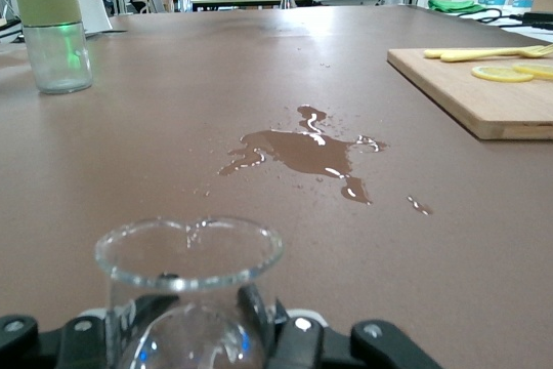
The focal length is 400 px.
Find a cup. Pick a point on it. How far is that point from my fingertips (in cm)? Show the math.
Where the fingertips would meet: pixel (213, 290), depth ≈ 16.4 cm
Cup: pixel (189, 323), depth ≈ 12.2 cm
Forward = object depth - fingertip depth = 12.2 - 16.4 = -4.2 cm
Right of the fingertips ≈ -0.4 cm
Down from the fingertips ≈ -0.5 cm
Straight-line distance = √(forward² + right² + down²) = √((-4.2)² + (-0.4)² + (-0.5)²) = 4.2 cm
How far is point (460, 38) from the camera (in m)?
0.78
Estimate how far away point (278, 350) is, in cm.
10.2
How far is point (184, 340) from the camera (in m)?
0.12
